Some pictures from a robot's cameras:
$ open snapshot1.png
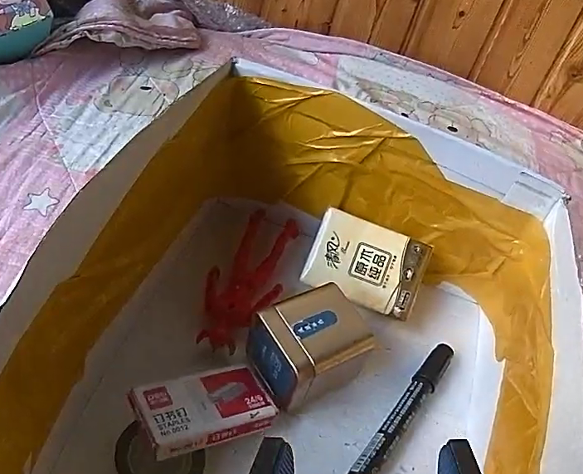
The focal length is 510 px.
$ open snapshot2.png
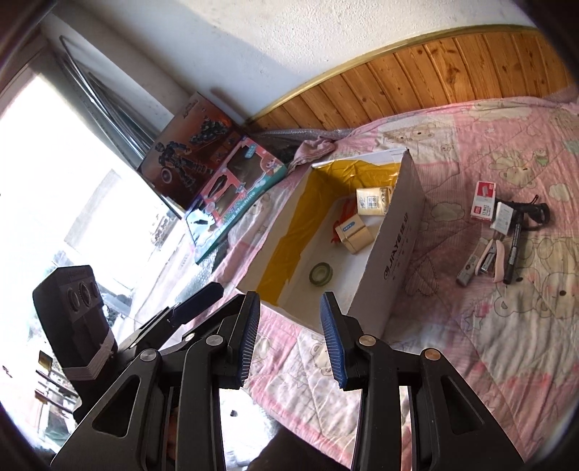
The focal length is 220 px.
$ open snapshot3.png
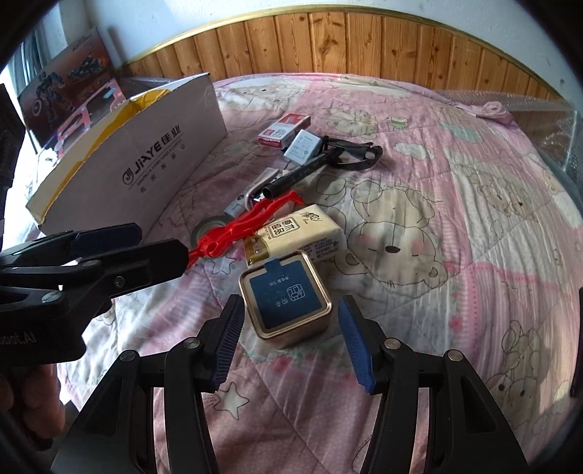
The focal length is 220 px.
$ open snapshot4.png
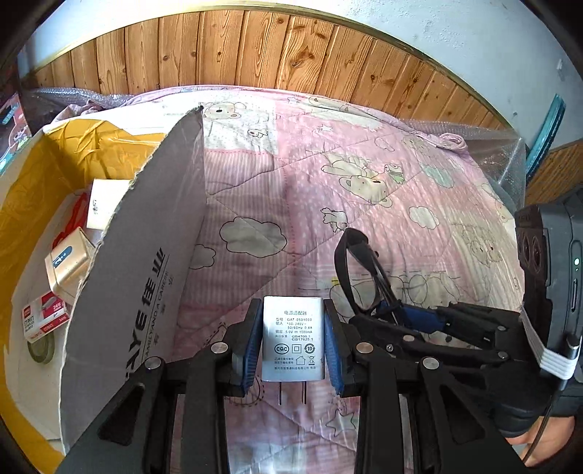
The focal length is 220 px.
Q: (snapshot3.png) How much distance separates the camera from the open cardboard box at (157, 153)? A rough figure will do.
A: Roughly 22 cm.
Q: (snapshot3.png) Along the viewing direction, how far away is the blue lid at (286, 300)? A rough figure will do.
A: Roughly 13 cm from the viewpoint.
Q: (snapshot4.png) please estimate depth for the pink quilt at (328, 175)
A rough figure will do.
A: Roughly 30 cm.
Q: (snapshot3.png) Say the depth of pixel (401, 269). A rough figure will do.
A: Looks like 18 cm.
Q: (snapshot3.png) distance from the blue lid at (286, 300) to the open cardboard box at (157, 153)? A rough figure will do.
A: Approximately 23 cm.
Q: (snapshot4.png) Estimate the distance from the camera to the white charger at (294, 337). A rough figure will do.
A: Approximately 10 cm.
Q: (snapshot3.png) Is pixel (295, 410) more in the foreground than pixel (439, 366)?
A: no
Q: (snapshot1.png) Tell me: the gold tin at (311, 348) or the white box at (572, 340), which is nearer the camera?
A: It looks like the white box is nearer.
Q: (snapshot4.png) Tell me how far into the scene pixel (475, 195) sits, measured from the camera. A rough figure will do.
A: It's 41 cm away.
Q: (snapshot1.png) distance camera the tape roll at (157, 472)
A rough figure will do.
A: It's roughly 23 cm from the lens.
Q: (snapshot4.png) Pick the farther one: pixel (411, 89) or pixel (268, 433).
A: That would be pixel (411, 89).
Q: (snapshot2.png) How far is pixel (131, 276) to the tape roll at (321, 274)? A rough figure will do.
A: Close to 478 cm.
